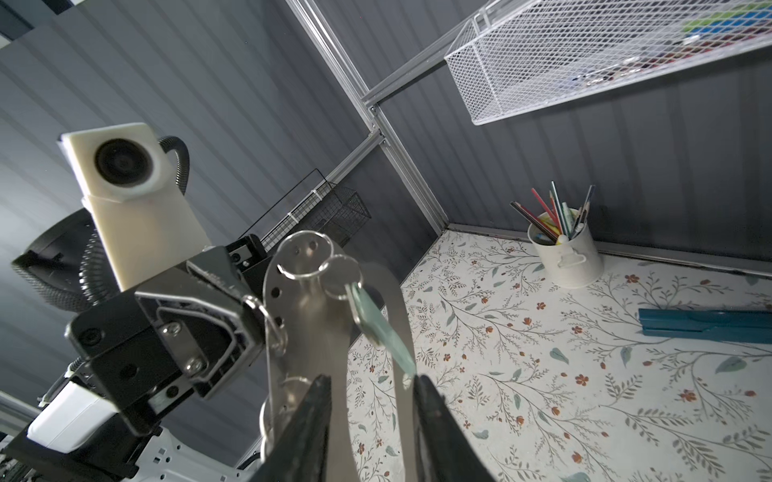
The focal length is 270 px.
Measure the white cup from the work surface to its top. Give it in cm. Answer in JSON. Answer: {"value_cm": 10}
